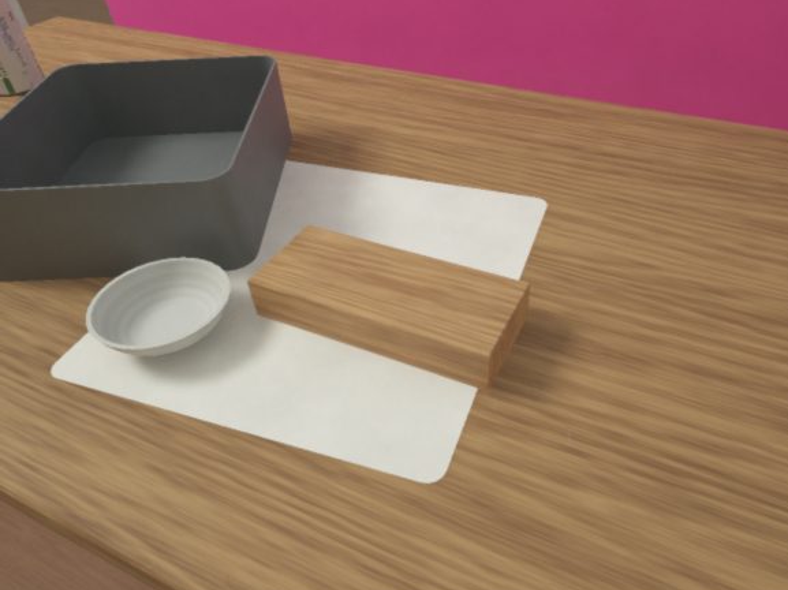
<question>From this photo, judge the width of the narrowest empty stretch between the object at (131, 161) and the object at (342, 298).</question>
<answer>approximately 4.3 cm</answer>
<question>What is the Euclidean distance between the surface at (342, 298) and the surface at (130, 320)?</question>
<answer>approximately 15.6 cm</answer>
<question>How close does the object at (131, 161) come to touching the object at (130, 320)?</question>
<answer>approximately 1.5 cm</answer>
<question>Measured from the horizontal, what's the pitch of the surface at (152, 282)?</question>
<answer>approximately 55°</answer>
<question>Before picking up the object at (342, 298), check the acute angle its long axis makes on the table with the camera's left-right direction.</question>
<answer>approximately 28°</answer>
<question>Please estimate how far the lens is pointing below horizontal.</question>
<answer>approximately 40°</answer>
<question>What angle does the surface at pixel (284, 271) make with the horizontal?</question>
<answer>approximately 0°</answer>
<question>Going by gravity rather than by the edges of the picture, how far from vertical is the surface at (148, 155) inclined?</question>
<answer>approximately 90°</answer>
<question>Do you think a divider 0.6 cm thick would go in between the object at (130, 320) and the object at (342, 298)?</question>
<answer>yes</answer>
